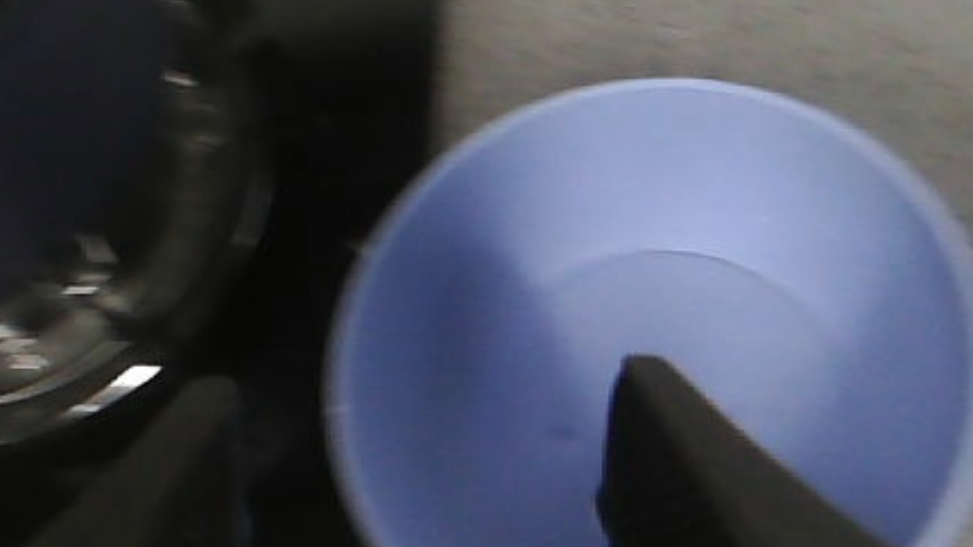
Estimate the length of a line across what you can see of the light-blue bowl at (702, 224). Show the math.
True size ≈ 15.3 cm
Edges: (350, 503), (963, 234)
Apparent size = √((963 − 350)² + (503 − 234)²) = 669 px
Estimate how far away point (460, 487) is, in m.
0.301
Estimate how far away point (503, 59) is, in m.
0.405
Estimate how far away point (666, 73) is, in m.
0.383
